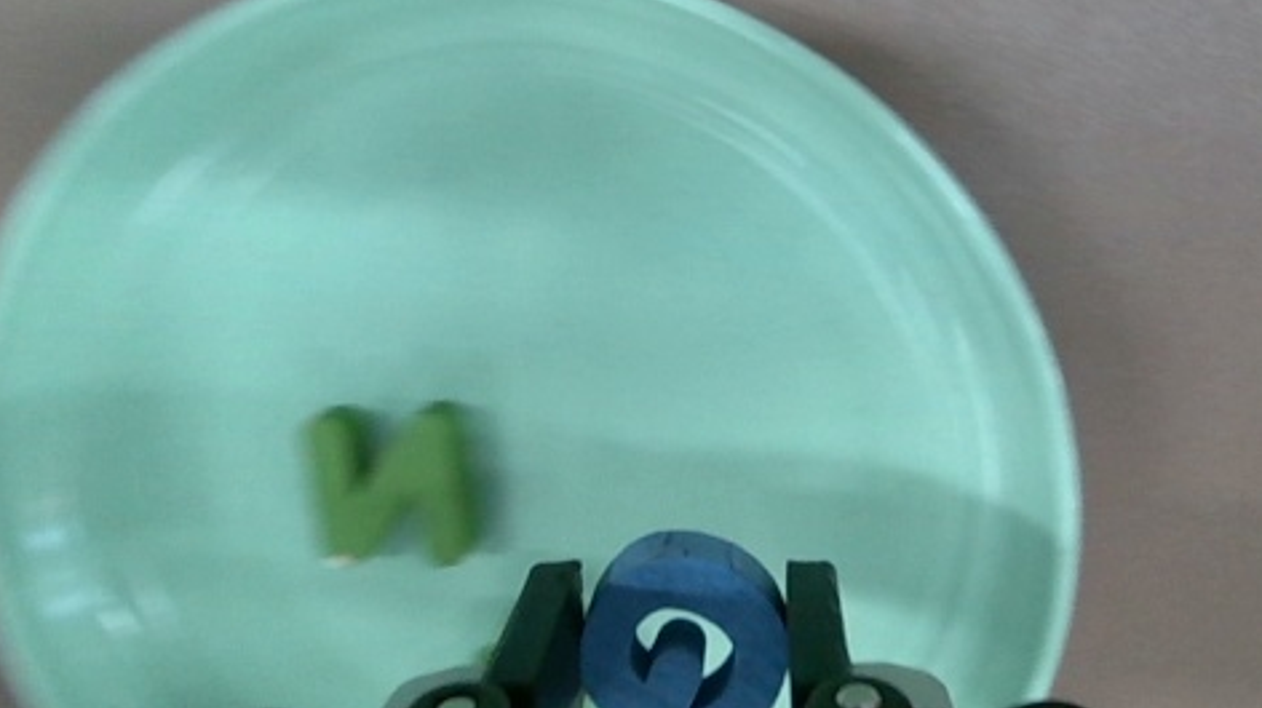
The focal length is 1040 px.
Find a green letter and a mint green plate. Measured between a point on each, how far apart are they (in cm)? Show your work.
Green letter: at (418, 471), depth ≈ 19.9 cm
Mint green plate: at (544, 191), depth ≈ 19.0 cm
Difference across the image ≈ 6.0 cm
Depth difference = 19.9 − 19.0 = 0.9 cm
Total distance = √(difference across the image² + depth difference²) = √(6.0² + 0.9²) = 6.1 cm
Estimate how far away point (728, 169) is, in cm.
18.6
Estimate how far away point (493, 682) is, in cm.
12.3
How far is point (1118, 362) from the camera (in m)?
0.190
